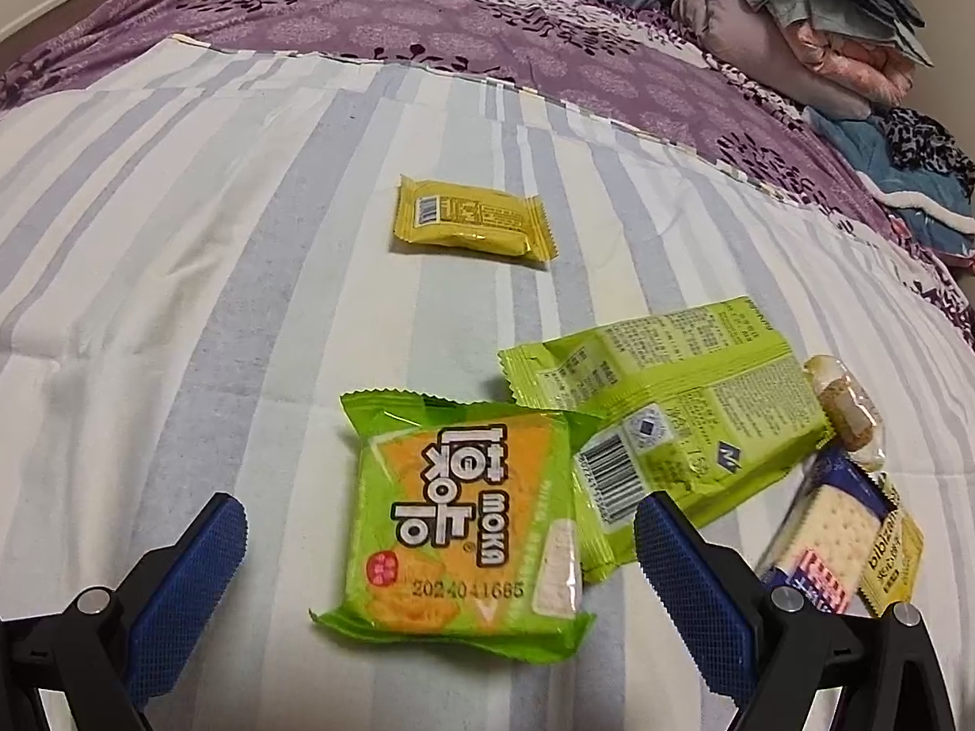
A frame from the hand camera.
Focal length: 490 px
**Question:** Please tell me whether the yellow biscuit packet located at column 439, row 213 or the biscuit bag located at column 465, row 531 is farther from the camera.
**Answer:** the yellow biscuit packet

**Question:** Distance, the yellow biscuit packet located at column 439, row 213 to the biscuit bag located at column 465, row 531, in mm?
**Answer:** 149mm

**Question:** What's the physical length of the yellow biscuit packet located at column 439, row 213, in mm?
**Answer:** 72mm

